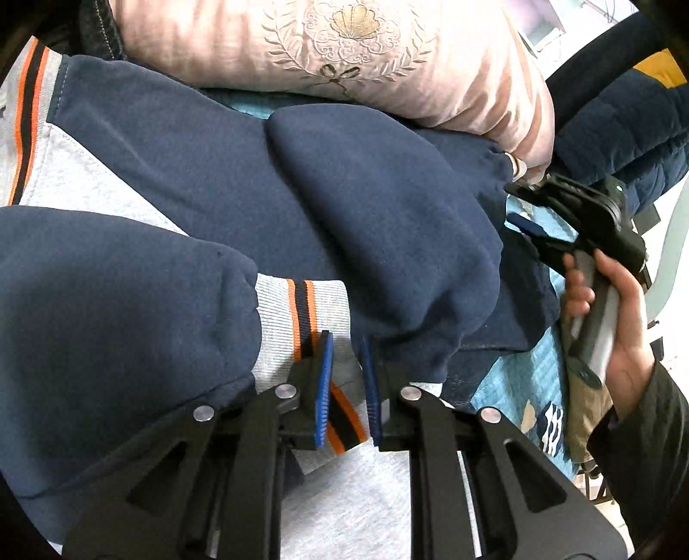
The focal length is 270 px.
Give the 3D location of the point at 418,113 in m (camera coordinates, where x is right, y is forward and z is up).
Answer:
(0.068, 0.204, 0.153)

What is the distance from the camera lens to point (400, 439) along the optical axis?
0.201 feet

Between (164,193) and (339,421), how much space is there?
0.14 metres

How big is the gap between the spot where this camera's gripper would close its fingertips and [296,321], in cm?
3.2

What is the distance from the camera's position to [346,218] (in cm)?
13.0

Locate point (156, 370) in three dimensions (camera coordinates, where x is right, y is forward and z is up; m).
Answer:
(-0.067, 0.072, -0.033)

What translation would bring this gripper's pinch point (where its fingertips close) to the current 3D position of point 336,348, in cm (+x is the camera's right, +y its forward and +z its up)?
(-0.4, -1.2, 0.2)

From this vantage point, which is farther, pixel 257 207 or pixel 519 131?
pixel 519 131

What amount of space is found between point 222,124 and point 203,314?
0.12 meters

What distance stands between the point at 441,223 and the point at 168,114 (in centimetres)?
17.6

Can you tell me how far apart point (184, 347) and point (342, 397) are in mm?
69

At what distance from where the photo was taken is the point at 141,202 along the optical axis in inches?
3.80

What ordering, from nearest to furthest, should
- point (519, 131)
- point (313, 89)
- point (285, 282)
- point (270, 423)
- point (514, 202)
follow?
point (270, 423) → point (285, 282) → point (313, 89) → point (519, 131) → point (514, 202)

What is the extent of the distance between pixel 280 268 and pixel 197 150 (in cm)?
8.5

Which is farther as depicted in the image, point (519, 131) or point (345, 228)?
point (519, 131)

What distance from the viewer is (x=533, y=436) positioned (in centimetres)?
17.8

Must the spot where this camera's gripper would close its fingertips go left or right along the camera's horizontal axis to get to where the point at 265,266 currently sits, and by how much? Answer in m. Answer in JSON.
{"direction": "left", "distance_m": 0.038}

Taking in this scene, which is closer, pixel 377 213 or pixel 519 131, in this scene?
pixel 377 213

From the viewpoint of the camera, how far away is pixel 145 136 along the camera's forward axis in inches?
4.00

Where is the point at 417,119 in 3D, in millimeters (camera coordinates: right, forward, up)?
(72, 222, 157)

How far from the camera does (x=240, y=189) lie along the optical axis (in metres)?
0.13

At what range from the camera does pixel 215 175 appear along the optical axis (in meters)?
0.12

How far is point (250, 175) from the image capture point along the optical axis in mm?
132

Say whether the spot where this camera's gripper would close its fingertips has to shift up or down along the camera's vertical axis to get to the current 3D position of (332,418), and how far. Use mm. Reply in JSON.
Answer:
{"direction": "down", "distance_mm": 25}

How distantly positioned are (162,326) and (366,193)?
0.373ft

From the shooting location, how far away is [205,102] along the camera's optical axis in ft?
0.41

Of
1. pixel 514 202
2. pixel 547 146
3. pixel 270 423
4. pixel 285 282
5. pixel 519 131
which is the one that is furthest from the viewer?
pixel 514 202
